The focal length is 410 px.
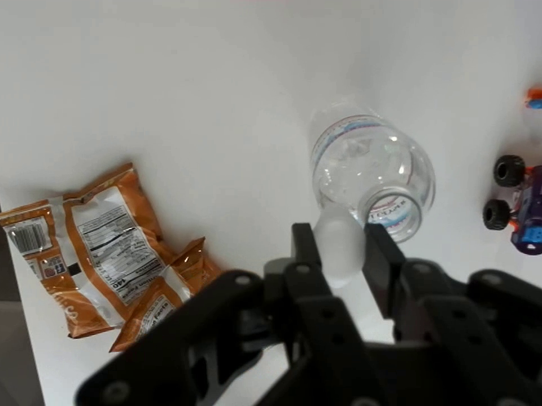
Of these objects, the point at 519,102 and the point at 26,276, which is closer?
the point at 519,102

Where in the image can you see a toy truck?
[538,201]

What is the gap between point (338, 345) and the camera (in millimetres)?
87

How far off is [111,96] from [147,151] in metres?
0.054

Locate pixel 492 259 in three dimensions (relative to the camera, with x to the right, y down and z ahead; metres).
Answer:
(0.209, 0.053, 0.395)

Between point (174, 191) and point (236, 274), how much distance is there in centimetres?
26.8

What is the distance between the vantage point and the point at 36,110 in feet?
1.171

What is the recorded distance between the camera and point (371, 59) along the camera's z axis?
1.104 feet

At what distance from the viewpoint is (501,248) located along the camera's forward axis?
39.1 centimetres

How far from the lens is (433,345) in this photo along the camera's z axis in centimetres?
9.5

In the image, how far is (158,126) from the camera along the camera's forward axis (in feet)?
1.173

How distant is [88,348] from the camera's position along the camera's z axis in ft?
1.461

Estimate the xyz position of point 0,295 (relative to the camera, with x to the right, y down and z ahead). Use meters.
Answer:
(-0.824, 0.281, 1.248)

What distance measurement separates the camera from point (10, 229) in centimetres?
35.5

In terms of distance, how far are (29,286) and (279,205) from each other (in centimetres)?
27.0

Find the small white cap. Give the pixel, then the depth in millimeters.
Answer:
(339,251), 166 millimeters

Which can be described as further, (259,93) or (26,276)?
(26,276)

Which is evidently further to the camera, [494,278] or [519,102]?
[519,102]

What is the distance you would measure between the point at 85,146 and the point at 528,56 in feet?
1.231

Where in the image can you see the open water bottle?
[375,160]
